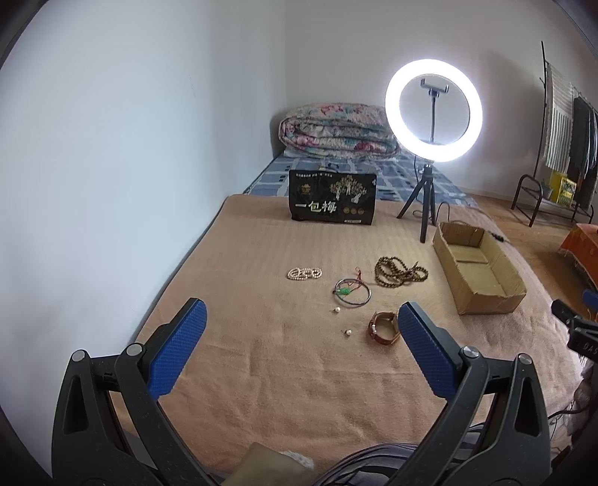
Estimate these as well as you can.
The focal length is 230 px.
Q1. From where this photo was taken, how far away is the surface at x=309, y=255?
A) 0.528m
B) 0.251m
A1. A)

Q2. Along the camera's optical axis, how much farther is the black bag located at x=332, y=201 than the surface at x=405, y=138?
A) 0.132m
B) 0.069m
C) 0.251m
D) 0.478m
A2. A)

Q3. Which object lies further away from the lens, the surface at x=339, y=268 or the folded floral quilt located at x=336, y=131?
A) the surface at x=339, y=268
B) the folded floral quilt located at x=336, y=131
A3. B)

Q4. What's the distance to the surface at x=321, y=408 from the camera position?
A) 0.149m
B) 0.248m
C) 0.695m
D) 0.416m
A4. B)

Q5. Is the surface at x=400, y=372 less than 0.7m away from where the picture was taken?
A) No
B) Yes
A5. B)

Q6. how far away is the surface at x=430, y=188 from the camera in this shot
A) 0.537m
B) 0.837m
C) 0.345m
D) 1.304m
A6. A)

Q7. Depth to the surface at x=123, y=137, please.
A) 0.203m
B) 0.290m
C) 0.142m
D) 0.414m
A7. B)

